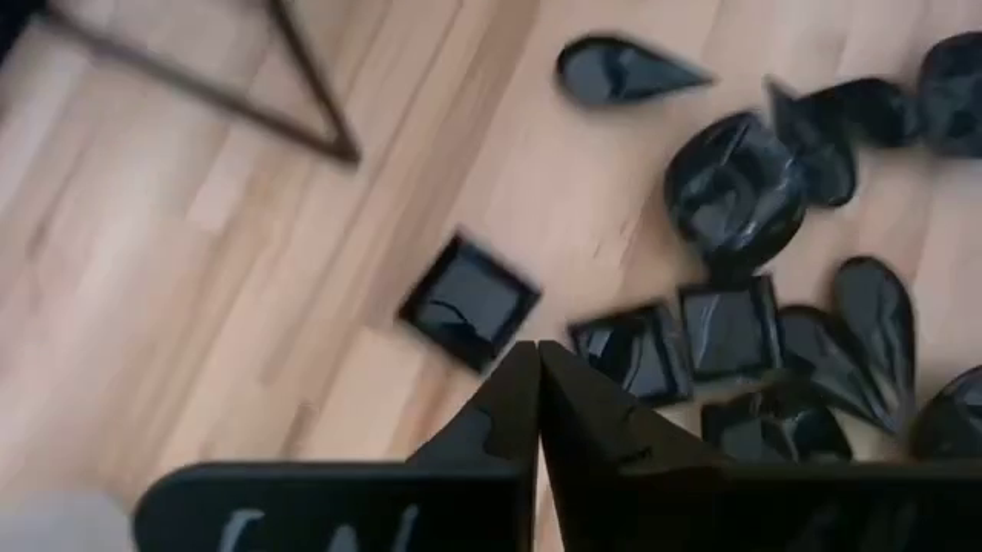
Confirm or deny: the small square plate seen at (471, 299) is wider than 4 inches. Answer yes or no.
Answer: no
